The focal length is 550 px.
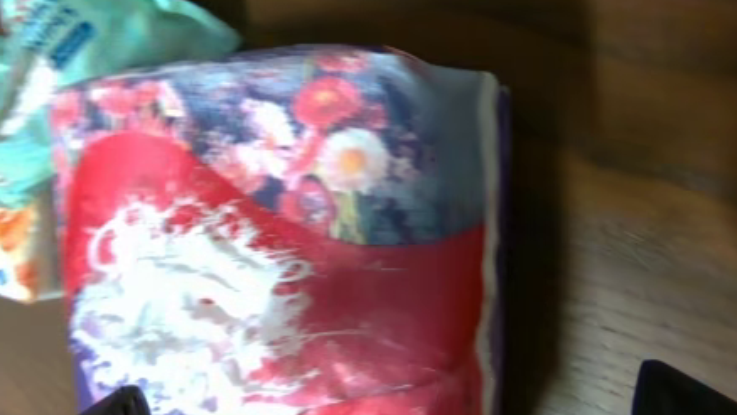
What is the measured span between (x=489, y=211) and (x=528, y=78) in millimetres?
42

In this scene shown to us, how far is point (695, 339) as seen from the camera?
125 millimetres

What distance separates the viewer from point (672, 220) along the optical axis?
4.98 inches

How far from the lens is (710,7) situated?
0.12 m

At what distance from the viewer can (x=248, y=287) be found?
11.3cm

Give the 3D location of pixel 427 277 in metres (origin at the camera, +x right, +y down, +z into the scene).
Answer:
(0.012, 0.014, 0.108)

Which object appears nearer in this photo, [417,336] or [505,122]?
[417,336]

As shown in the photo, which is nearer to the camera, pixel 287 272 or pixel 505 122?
pixel 287 272

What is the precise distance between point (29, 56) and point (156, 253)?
3.72 inches

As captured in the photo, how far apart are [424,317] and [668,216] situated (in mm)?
65

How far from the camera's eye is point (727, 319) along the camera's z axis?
0.398 feet

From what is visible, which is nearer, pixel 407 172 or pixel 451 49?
pixel 407 172

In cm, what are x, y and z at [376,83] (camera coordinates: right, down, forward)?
(0.2, -2.4, 10.5)

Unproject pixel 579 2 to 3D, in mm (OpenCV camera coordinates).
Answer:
(52, -50, 134)

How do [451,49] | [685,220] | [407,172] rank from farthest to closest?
[451,49] > [685,220] > [407,172]

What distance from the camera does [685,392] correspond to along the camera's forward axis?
0.08 meters

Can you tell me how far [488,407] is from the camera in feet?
0.41

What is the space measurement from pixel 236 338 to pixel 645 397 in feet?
0.25

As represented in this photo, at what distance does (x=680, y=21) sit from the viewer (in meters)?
0.12

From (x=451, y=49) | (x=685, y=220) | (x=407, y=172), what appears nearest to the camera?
(x=407, y=172)

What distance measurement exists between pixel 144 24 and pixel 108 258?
0.08m

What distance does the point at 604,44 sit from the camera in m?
0.13
